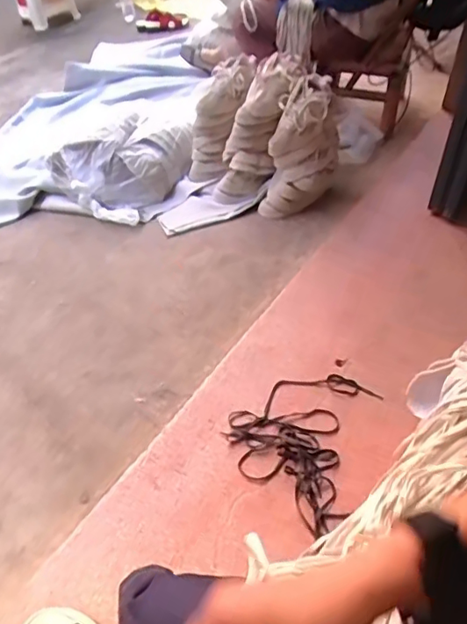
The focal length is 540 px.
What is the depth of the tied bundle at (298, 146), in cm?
157.9
